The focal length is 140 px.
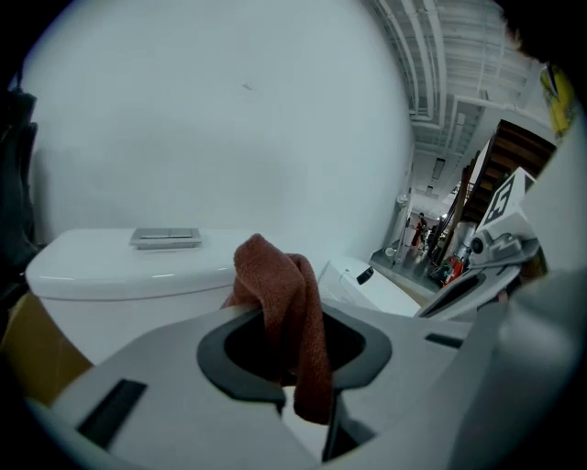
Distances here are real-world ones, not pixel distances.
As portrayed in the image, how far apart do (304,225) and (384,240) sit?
2.160 meters

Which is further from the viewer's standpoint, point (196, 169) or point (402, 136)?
point (402, 136)

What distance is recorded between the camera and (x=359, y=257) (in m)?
1.289

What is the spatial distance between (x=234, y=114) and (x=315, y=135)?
0.278m

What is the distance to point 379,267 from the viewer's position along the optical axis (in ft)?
5.277

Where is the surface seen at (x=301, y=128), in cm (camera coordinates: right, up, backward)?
(2.6, 32.5, -36.9)

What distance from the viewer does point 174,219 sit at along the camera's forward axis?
0.245 metres

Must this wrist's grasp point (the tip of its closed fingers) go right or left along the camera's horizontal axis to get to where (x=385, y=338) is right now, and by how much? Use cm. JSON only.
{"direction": "right", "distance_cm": 3.2}

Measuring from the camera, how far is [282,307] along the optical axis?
7.4cm

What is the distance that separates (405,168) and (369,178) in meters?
1.827

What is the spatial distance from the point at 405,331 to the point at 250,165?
0.381 metres

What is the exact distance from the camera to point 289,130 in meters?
0.348

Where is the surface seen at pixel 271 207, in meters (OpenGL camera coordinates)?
(-0.065, 0.077, -0.407)

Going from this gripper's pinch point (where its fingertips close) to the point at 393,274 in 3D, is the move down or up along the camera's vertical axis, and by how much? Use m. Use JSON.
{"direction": "down", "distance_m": 0.468}

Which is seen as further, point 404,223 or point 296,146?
point 404,223

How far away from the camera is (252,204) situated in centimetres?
36.3

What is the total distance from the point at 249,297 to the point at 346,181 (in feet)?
2.289

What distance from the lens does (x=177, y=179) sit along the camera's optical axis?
22.4 centimetres

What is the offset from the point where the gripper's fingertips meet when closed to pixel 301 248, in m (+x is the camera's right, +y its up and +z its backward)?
(0.028, -0.013, -0.473)

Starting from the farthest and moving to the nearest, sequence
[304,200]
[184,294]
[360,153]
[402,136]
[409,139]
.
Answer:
[409,139]
[402,136]
[360,153]
[304,200]
[184,294]

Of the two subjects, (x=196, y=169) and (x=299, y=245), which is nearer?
(x=196, y=169)

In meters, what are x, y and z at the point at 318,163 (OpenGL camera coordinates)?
(0.095, 0.254, -0.474)

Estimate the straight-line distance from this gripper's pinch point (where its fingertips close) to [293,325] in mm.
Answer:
35

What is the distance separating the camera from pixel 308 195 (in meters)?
0.496

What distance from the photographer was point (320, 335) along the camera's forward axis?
69mm

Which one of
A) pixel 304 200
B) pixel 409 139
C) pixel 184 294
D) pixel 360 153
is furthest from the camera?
pixel 409 139

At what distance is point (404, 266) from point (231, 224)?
241.8 centimetres
